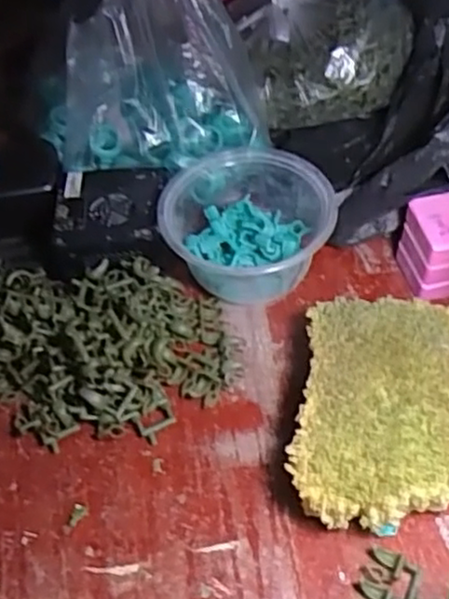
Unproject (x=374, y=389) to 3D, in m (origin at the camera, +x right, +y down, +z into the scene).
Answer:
(0.084, 0.050, 0.386)

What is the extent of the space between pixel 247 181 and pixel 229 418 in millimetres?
180

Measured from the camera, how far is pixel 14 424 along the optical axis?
0.440m

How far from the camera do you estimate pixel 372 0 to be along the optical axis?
52.3 cm

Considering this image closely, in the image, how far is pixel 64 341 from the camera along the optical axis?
42.3 centimetres

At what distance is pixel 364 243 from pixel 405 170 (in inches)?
3.28

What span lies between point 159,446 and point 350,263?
0.192 metres

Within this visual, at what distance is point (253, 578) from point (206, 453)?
7.6cm

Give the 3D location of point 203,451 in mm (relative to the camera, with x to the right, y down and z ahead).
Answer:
(-12, 89, 418)

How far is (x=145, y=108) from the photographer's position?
1.652ft

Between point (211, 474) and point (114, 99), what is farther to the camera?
point (114, 99)

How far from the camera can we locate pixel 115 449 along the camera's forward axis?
0.422 metres

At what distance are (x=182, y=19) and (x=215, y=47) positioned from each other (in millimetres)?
30

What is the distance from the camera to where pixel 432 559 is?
0.368m

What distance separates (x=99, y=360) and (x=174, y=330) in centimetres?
5.6

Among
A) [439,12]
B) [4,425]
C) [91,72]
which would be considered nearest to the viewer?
[4,425]

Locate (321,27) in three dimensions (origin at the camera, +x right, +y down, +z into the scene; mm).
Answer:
(76, -213, 526)

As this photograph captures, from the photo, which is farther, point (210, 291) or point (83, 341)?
point (210, 291)

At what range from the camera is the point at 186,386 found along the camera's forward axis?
44.2 centimetres

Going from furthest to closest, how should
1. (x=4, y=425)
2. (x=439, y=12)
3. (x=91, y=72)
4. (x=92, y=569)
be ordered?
(x=439, y=12)
(x=91, y=72)
(x=4, y=425)
(x=92, y=569)

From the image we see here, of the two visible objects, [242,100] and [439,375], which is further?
[242,100]

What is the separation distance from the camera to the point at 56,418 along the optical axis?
426 millimetres

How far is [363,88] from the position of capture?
52.5 cm
